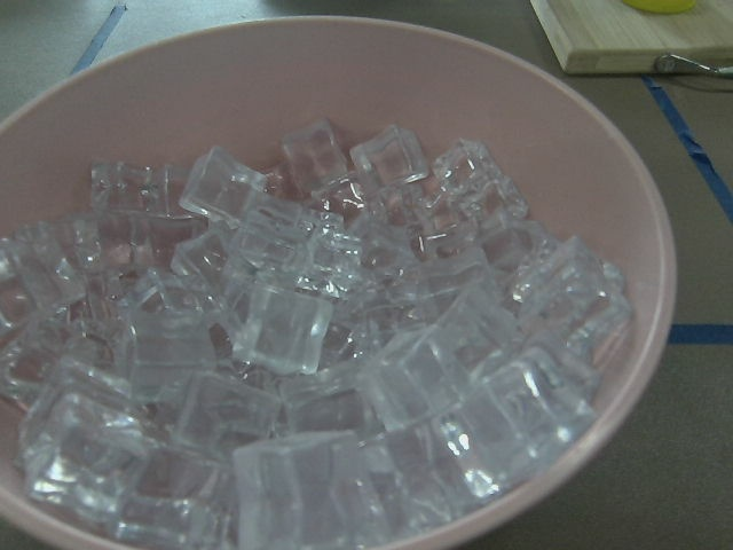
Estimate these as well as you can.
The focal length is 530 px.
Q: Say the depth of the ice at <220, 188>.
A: approximately 20.4 centimeters
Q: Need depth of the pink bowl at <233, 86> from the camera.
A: approximately 21.5 centimeters
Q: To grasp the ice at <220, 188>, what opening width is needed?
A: approximately 2.5 centimeters
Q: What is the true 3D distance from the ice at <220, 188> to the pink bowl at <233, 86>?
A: approximately 4.4 centimeters
